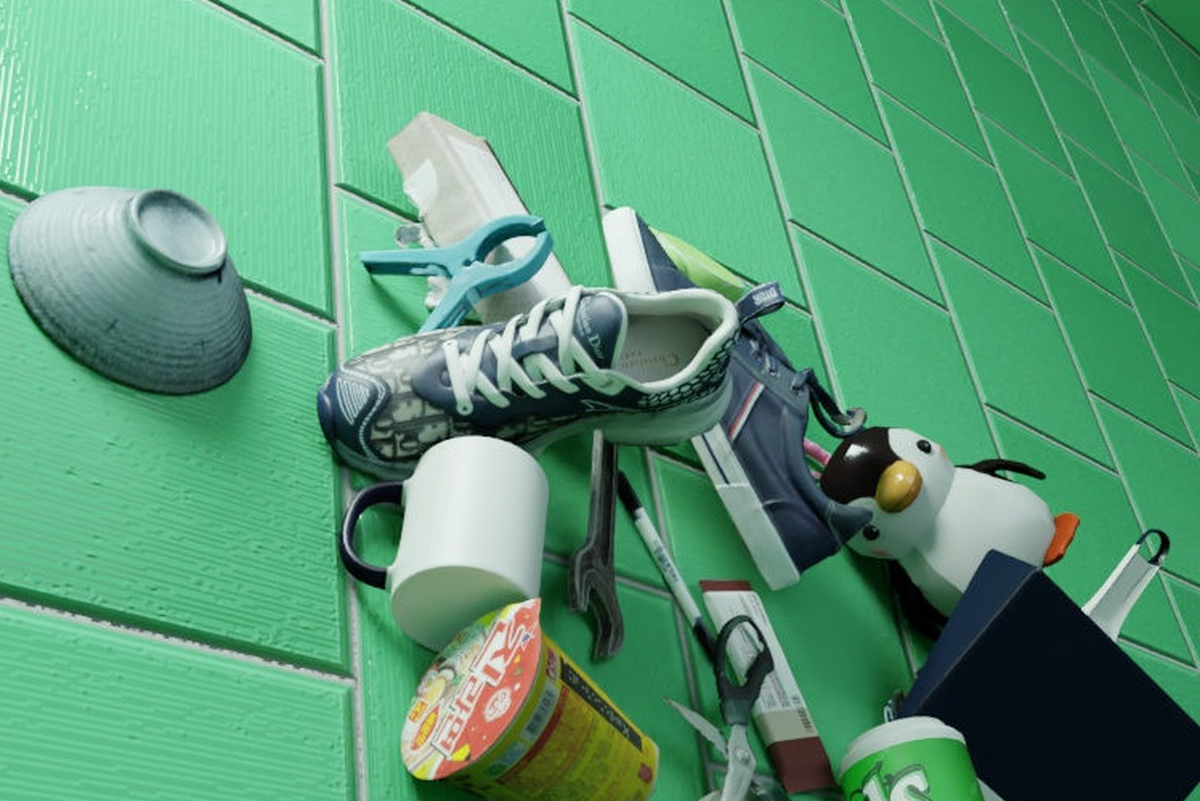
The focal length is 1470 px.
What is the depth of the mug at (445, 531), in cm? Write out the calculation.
Edge pixels: (351, 575), (536, 460)
Real size ≈ 12.1 cm
Size in pixels = √((536 − 351)² + (575 − 460)²) = 218 px
Depth = focal length × real size ÷ size in pixels = 1470 × 12.1 ÷ 218 = 81.6 cm
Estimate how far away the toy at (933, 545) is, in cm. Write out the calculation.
Edge pixels: (832, 449), (954, 609)
Real size ≈ 16.0 cm
Size in pixels = √((954 − 832)² + (609 − 449)²) = 201 px
Depth = focal length × real size ÷ size in pixels = 1470 × 16.0 ÷ 201 = 117.0 cm
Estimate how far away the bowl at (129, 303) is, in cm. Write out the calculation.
Edge pixels: (15, 289), (245, 289)
Real size ≈ 12.3 cm
Size in pixels = 245 − 15 = 230 px
Depth = focal length × real size ÷ size in pixels = 1470 × 12.3 ÷ 230 = 78.6 cm
